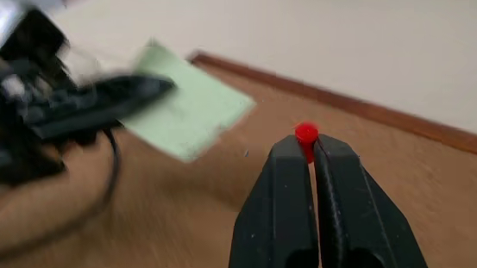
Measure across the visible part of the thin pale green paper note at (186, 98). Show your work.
Physical span ≈ 5.4 cm
Endpoints: (157, 148), (202, 72)
Span in pixels = √((202 - 157)² + (148 - 72)²) = 88 px
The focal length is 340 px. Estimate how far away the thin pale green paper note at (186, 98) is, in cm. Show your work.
Depth = focal length · physical span / span in pixels = 340 · 5.4 / 88 = 20.9 cm
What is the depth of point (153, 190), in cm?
27.8
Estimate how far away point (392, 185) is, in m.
0.23
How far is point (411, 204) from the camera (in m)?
0.22
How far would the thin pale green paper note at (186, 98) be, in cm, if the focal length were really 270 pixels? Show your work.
Depth = focal length · physical span / span in pixels = 270 · 5.4 / 88 = 16.6 cm
